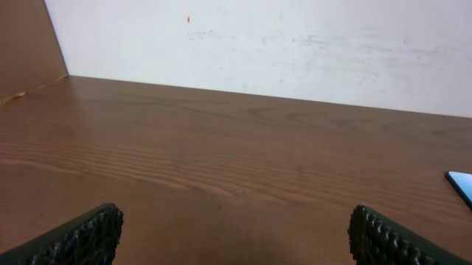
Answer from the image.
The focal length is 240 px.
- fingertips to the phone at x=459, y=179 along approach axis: 22.7 centimetres
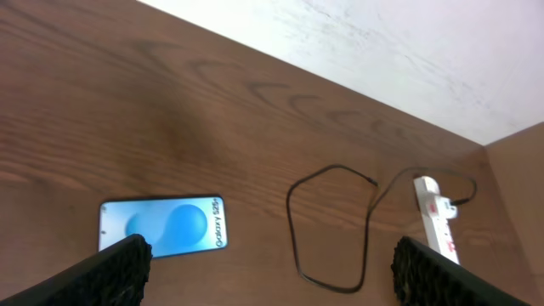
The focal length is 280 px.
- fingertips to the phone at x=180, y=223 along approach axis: 22.0 centimetres
